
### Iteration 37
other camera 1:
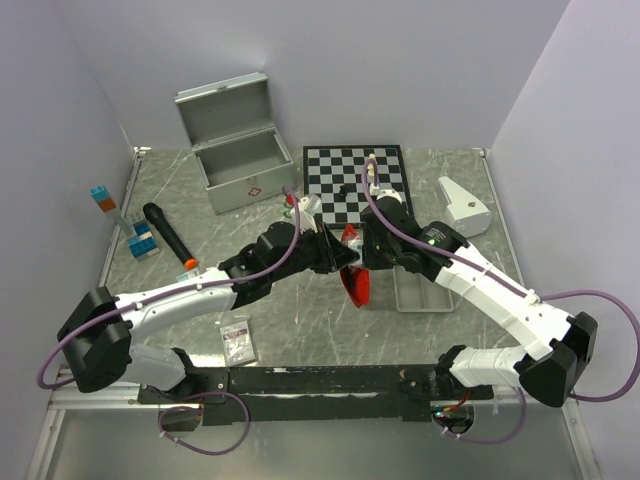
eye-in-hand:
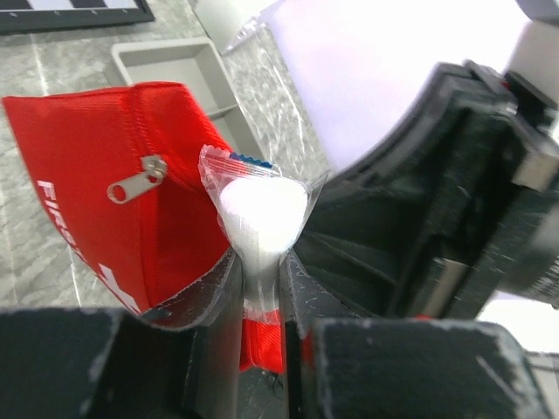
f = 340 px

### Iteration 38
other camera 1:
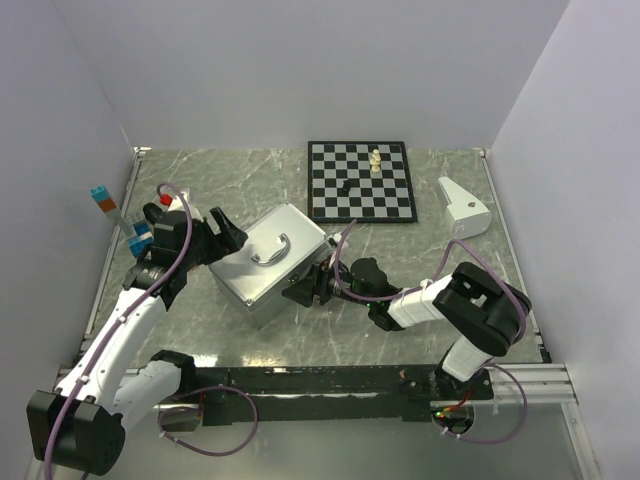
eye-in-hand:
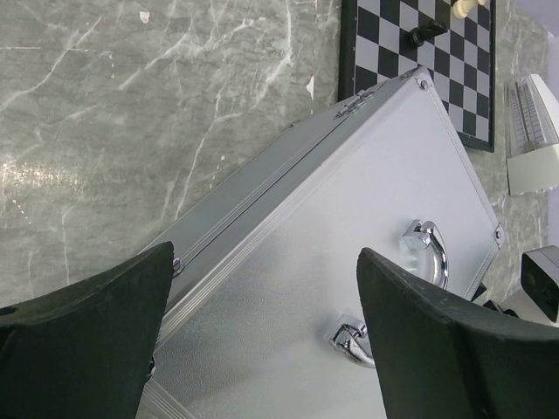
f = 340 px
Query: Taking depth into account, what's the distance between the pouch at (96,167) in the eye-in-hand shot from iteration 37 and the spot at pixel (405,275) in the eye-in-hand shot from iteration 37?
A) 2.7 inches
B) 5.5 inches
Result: B
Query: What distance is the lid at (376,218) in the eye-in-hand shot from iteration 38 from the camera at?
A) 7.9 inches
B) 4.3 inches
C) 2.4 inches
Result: A
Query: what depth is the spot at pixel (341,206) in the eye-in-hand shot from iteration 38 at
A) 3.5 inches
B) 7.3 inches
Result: B
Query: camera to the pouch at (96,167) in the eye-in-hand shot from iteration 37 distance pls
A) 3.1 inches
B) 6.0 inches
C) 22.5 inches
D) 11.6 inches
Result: B
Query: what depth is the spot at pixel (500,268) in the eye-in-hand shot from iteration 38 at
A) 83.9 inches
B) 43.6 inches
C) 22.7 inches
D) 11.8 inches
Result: C
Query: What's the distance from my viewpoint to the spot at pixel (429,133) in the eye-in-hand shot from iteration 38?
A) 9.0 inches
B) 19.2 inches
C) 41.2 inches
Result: A
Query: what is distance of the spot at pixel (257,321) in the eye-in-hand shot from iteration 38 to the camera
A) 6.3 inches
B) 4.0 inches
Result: A
